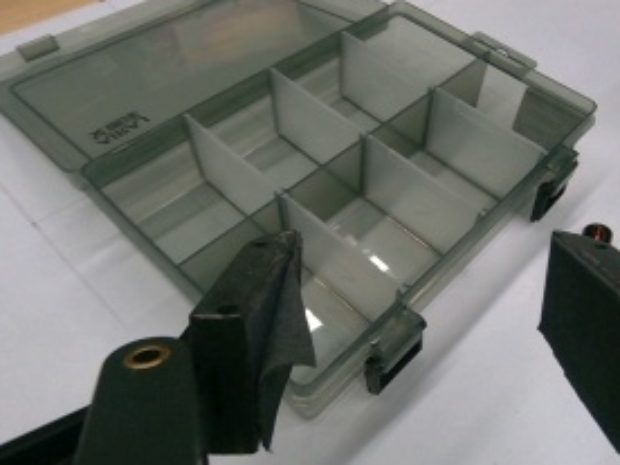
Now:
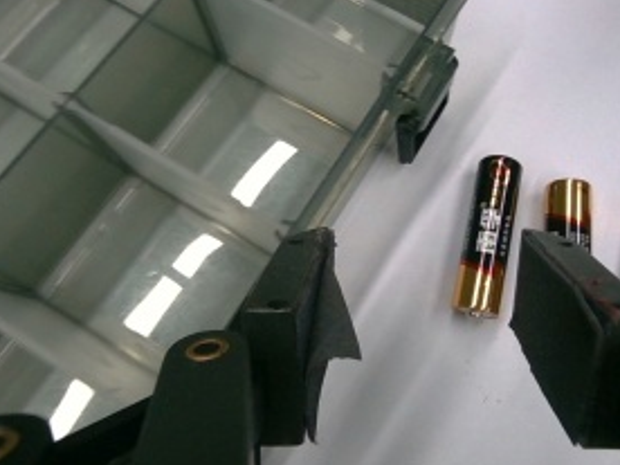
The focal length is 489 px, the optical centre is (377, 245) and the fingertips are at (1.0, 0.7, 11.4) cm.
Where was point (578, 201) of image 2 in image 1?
out of view
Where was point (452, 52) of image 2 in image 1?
[576, 156]
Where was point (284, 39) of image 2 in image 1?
[477, 132]
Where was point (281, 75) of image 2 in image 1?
[462, 158]
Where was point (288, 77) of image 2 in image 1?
[467, 159]
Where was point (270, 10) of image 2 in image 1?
[476, 112]
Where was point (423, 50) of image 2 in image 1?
[559, 151]
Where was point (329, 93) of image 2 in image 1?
[492, 171]
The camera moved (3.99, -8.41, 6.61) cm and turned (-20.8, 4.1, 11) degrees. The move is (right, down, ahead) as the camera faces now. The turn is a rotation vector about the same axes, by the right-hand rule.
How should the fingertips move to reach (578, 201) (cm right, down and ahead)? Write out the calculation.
In image 1: out of view, so can't triangulate
Depth by eye: about 15.0 cm
Right of the camera = (x - centre x) * depth / focal length = (578 - 377) * 15.0 / 489 = 6.2 cm
Down from the camera = (y - centre y) * depth / focal length = (201 - 245) * 15.0 / 489 = -1.3 cm
Offset = (right, down, depth) - fingertips = (6.2, -1.3, 15.0) - (1.0, 0.7, 11.4) = (5.2, -2.0, 3.6) cm
Would closing now pinch that exact spot? no
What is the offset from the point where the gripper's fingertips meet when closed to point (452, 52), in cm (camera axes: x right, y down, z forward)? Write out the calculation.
In image 1: (576, 156)
Lens distortion: small
With the camera's turn undone = (576, 156) rotated by (20.8, -4.1, -11) degrees = (523, -84)
Disparity in y = -84 - 52 = -136 px
Pixels from centre = -84 - 245 = -329 px
Depth = (focal length * move down - pixels from centre * move ahead) / disparity = (489 * (-8.41) - (-329) * 6.61) / (-136) = (-4112.49 - (-2174.69)) / (-136) = -1937.8 / (-136) = 14.2 cm
Right of the camera = (x - centre x) * depth / focal length = (452 - 377) * 14.2 / 489 = 2.2 cm
Down from the camera = (y - centre y) * depth / focal length = (52 - 245) * 14.2 / 489 = -5.6 cm
Offset = (right, down, depth) - fingertips = (2.2, -5.6, 14.2) - (1.0, 0.7, 11.4) = (1.2, -6.3, 2.8) cm
Would closing now pinch that exact spot? no
